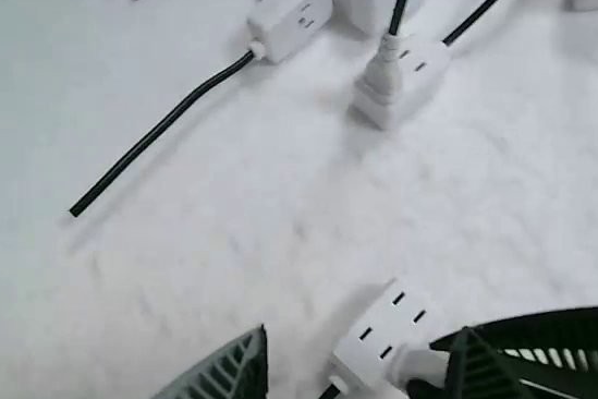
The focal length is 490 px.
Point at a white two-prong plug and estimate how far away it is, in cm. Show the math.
Pixel: (403, 73)
Opposite edges: (374, 123), (424, 38)
Size in pixels = √((424 - 374)² + (123 - 38)²) = 99 px
True size ≈ 4.9 cm
Distance from the camera = focal length × true size / size in pixels = 490 × 4.9 / 99 = 24.3 cm
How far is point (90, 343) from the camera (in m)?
0.224
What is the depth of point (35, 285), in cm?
23.2
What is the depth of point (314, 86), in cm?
24.7
